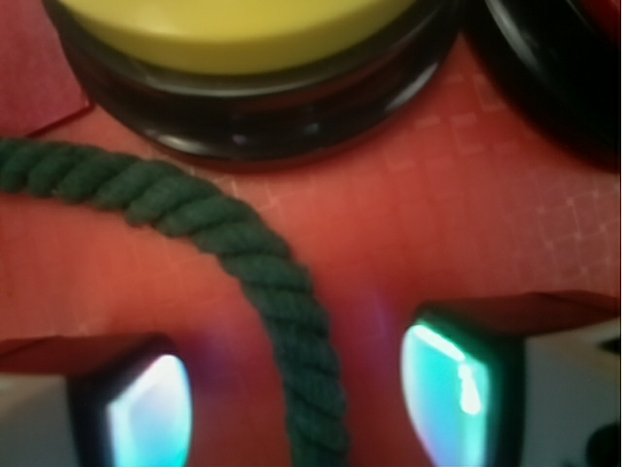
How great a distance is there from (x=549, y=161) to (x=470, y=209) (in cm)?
2.2

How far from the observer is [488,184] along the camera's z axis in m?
0.068

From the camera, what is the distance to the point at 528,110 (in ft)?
0.216

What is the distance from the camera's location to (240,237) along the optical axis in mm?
61

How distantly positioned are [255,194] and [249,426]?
0.050 meters

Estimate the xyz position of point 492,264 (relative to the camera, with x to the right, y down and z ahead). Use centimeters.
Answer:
(4.2, 0.6, 6.7)

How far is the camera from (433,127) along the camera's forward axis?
68 millimetres

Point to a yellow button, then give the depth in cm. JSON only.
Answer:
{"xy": [233, 38], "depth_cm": 3.8}

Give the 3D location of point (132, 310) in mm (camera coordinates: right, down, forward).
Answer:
(-35, 16, 69)

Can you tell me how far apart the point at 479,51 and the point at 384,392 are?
0.077m

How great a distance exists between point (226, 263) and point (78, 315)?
1.50 inches

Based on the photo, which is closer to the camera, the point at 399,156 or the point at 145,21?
the point at 145,21

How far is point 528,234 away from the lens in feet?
0.220

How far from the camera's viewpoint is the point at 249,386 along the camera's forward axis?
0.221 feet

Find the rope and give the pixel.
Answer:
(262,263)

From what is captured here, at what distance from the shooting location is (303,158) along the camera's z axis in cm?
6.1

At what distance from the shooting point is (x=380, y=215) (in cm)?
6.8
